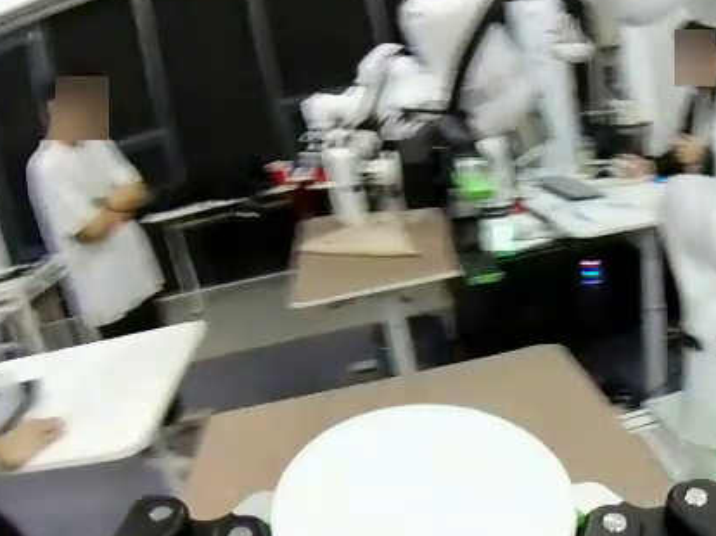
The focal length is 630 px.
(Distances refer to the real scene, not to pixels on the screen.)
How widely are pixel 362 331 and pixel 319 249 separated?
1321 mm

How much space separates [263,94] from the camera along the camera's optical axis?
4.601 meters

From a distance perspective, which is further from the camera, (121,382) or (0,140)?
(0,140)

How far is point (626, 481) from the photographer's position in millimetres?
618

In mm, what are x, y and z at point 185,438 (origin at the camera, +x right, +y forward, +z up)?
(-802, 2738, -773)

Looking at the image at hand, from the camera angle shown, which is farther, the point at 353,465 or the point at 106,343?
the point at 106,343

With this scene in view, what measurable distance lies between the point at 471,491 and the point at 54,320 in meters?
4.230

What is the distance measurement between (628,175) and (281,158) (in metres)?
2.959

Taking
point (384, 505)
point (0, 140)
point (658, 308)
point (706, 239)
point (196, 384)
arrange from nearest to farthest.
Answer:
point (384, 505) < point (706, 239) < point (658, 308) < point (196, 384) < point (0, 140)

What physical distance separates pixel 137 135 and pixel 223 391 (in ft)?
8.141

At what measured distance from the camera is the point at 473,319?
2.257 metres

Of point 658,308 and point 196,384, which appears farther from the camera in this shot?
point 196,384

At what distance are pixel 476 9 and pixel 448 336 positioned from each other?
2097 mm

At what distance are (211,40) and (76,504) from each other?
342.4cm

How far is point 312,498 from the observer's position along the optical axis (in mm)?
110

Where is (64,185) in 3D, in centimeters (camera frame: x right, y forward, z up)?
(-106.1, 207.8, 29.3)

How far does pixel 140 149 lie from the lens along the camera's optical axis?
184.69 inches

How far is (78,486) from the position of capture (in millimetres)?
2479

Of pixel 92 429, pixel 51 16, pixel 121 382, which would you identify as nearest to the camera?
pixel 92 429

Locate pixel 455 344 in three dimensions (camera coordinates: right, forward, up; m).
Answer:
(0.389, 2.476, -0.309)

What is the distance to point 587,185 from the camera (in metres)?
2.302

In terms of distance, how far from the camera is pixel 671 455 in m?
0.819

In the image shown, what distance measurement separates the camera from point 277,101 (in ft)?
15.155
